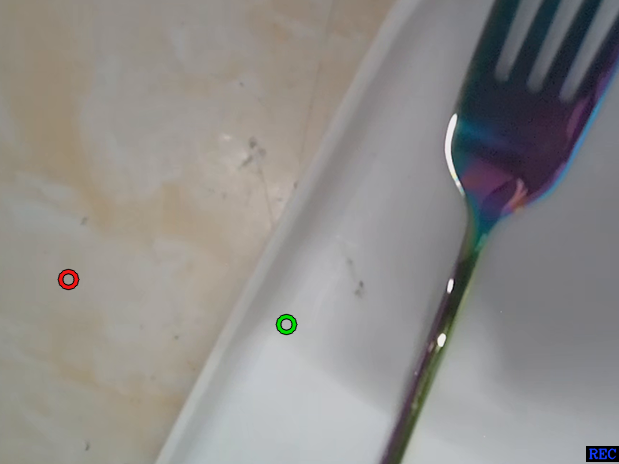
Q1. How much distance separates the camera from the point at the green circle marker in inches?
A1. 4.5

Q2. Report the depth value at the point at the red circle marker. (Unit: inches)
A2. 5.1

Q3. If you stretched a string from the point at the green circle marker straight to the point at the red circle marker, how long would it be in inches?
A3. 2.1

